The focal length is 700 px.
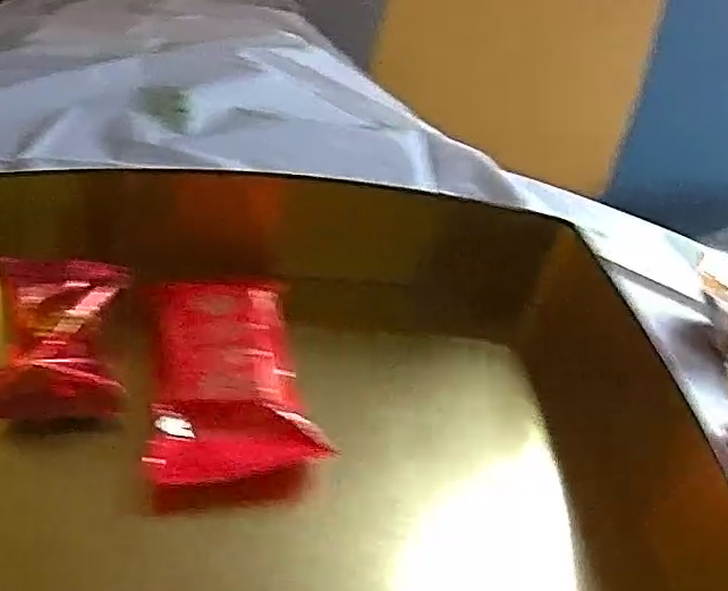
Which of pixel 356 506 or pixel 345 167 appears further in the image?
pixel 345 167

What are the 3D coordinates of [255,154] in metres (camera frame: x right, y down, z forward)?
(-0.063, -0.087, 0.418)

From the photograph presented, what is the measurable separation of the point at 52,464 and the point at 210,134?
0.891ft

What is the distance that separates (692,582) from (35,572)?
0.22 metres

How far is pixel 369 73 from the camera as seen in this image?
3.163 ft

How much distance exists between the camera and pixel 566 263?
0.32 m

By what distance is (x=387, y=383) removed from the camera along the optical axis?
28.1cm

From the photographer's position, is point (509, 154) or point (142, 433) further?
point (509, 154)

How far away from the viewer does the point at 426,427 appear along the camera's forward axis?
26.6 centimetres

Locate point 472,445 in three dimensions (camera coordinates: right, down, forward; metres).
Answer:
(0.043, 0.057, 0.264)

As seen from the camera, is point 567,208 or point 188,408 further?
point 567,208

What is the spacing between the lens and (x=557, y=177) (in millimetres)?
1015

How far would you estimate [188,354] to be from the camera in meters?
0.25

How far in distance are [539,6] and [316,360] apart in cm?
81.9

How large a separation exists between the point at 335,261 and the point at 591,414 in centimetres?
13.3

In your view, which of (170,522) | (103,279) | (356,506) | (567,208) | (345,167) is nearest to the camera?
(170,522)

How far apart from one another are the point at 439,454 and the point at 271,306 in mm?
87

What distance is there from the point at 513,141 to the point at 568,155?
86 mm

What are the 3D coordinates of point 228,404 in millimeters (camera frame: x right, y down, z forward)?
(-46, 37, 232)

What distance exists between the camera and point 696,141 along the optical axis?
971 mm

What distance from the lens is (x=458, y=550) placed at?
0.729 feet

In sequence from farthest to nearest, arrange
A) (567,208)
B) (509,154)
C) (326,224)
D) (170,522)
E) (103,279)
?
(509,154)
(567,208)
(326,224)
(103,279)
(170,522)

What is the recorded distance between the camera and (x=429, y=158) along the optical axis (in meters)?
0.47
